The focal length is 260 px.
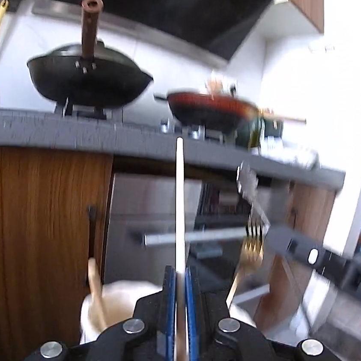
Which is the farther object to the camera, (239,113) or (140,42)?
(140,42)

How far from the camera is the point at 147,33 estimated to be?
0.93m

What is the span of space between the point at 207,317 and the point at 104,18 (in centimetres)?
102.2

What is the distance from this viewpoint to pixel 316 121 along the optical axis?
3.783ft

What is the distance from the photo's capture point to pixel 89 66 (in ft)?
1.71

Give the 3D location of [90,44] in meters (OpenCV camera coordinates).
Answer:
(-0.169, -0.264, 0.438)

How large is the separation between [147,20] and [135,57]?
163 mm

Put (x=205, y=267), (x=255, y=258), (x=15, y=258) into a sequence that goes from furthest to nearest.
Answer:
(x=205, y=267) > (x=15, y=258) > (x=255, y=258)

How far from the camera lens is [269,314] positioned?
36.71 inches

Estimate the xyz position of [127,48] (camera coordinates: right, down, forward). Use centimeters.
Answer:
(-21.1, -53.4, 95.5)

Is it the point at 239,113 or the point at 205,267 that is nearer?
the point at 205,267

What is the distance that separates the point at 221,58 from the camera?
1141mm

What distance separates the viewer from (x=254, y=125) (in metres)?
1.16

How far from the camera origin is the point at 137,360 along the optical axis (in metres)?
0.06

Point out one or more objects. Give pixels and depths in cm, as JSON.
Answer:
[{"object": "pale cream holder cup", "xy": [113, 307], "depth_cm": 18.3}]

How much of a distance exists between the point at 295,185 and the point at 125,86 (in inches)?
23.43

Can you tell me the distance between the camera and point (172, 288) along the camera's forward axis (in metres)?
0.10

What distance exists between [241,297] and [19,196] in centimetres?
63.1
